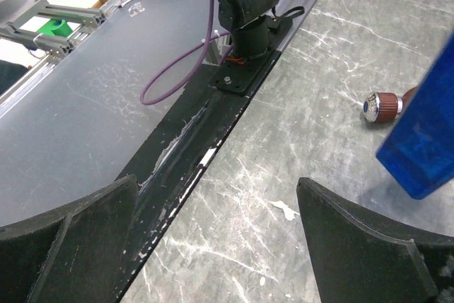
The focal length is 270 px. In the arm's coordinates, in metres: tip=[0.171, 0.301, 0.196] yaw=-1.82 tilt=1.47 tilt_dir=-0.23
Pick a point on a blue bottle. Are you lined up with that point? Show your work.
Blue bottle: at (436, 143)
Where the gripper would land if lowered straight down: (262, 261)
Error right in the picture ≈ 0.158 m
Error up in the picture ≈ 0.058 m
Picture right, in the arm's axes = (cos(yaw), sin(yaw)) = (cos(-1.82), sin(-1.82)) = (-0.247, -0.969)
Picture up, in the arm's axes = (-sin(yaw), cos(yaw)) = (0.969, -0.247)
Move = error right × picture right + error up × picture up = 0.158 × (-0.247, -0.969) + 0.058 × (0.969, -0.247) = (0.017, -0.167) m
Target = tip + move = (0.171, 0.301) + (0.017, -0.167) = (0.188, 0.134) m
Distance to move = √(0.017² + (-0.167)²) = 0.168 m
Lined up (within 0.02 m)? 0.168 ≥ 0.02, so no
